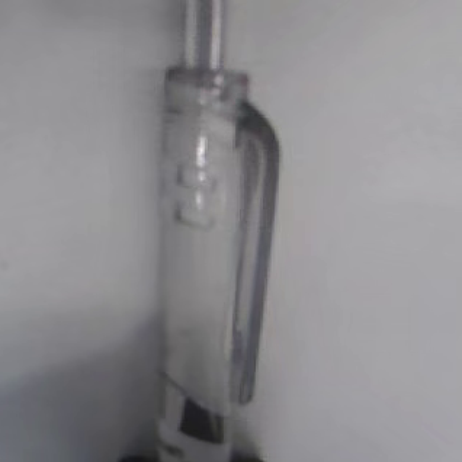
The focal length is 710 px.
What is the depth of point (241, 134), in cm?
9.3
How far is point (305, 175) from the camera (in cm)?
9.6
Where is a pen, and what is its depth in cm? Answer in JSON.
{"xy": [221, 153], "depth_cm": 9.2}
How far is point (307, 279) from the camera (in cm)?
10.2
